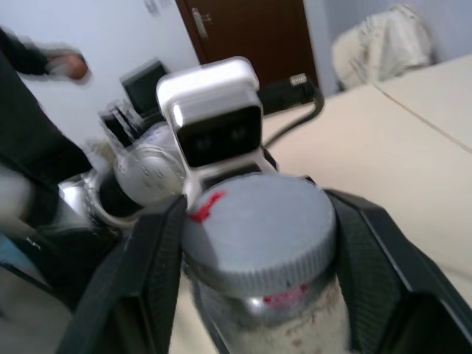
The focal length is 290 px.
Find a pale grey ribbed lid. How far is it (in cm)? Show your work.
Pixel: (259, 232)
Edge pixels: (183, 235), (335, 235)
Size in the image = 335 - 183 = 152 px
Real size ~ 4.3 cm
Distance = focal length * real size / size in the image = 290 * 4.3 / 152 = 8.2 cm
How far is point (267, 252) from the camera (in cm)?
7.5
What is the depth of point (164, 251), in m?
0.07
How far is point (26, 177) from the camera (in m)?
0.28
